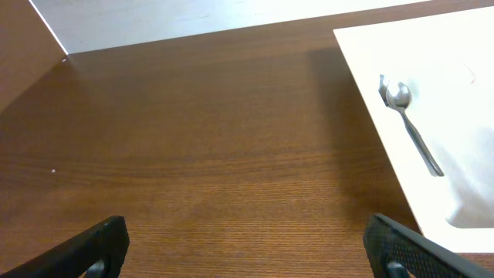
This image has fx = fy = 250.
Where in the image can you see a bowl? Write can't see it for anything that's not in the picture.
can't see it

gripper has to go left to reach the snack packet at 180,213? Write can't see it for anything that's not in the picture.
can't see it

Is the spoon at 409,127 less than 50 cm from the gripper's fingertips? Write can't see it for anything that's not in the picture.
Yes

